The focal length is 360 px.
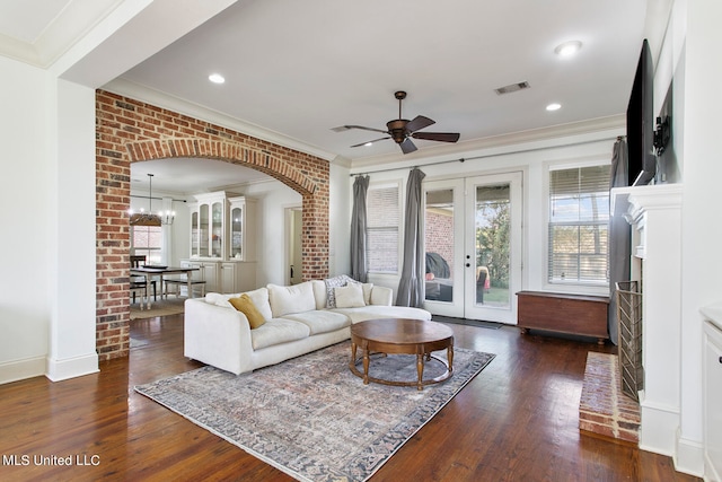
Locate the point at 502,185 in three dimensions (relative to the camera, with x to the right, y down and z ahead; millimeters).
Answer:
(2179, -851, 5574)

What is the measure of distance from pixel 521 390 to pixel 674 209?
1810 mm

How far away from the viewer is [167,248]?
981 centimetres

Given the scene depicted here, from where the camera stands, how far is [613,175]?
4559 mm

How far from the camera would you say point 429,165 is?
620 centimetres

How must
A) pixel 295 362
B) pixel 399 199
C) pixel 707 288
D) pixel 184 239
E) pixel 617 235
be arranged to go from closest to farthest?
1. pixel 707 288
2. pixel 295 362
3. pixel 617 235
4. pixel 399 199
5. pixel 184 239

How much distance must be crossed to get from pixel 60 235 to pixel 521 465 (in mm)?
3934

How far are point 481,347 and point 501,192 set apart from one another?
2.48 metres

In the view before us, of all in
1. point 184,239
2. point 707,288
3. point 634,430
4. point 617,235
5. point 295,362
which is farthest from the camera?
point 184,239

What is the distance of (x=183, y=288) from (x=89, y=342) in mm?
6385

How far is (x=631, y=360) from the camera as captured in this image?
101 inches

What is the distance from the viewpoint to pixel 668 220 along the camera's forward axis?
6.90ft

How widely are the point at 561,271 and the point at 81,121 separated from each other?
19.2 feet

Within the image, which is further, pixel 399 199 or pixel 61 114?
pixel 399 199

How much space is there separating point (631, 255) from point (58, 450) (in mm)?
5586

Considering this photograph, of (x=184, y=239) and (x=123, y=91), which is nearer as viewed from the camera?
(x=123, y=91)

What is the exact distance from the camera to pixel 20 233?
10.4 ft

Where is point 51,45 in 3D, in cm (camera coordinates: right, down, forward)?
(-257, -162, 300)

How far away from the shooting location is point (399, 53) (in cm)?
312

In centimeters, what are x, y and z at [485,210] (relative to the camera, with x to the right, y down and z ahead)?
(196, -48, 571)

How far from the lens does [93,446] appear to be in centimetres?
216

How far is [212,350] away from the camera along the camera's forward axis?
135 inches

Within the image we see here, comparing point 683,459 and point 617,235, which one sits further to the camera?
point 617,235
